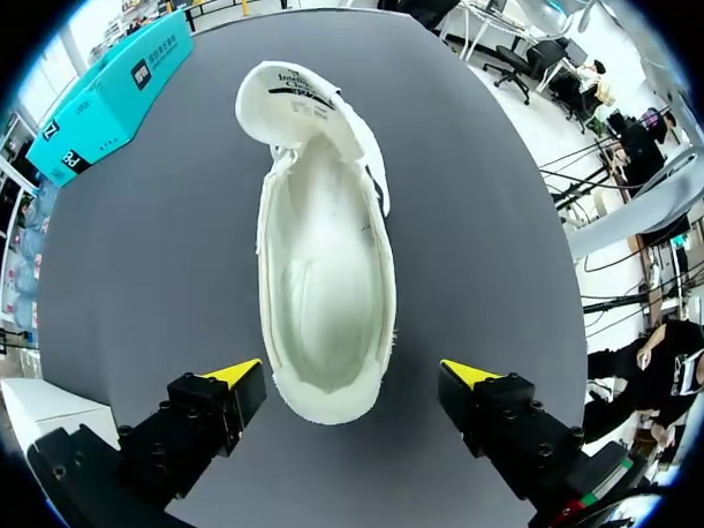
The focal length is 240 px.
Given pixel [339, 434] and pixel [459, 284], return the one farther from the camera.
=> pixel [459, 284]
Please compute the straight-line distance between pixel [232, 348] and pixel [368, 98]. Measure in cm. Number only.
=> 36
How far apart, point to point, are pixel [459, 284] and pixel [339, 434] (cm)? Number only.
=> 19
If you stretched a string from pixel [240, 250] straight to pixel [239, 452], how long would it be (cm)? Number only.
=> 20
